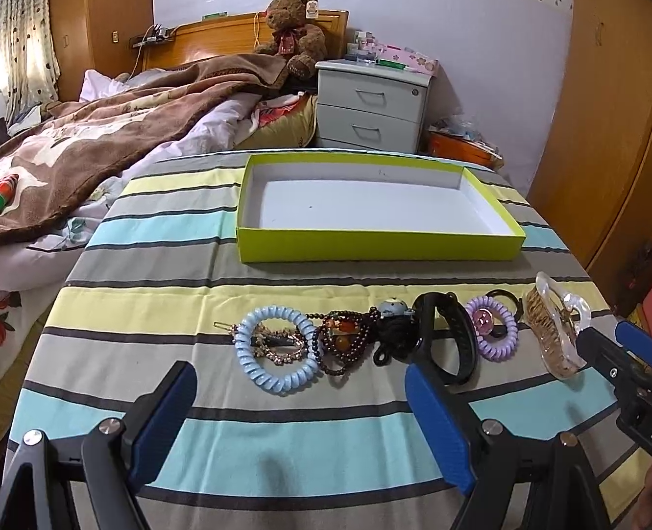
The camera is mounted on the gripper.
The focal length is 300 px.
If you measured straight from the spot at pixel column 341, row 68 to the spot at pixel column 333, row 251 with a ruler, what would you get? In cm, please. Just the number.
93.6
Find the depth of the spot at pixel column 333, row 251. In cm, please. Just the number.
23.9
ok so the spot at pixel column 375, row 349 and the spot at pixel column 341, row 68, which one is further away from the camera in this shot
spot at pixel column 341, row 68
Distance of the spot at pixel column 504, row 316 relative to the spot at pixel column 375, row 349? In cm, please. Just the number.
11.5
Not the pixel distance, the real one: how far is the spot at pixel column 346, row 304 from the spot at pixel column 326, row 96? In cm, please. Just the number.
99.8
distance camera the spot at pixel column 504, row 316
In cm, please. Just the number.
21.1
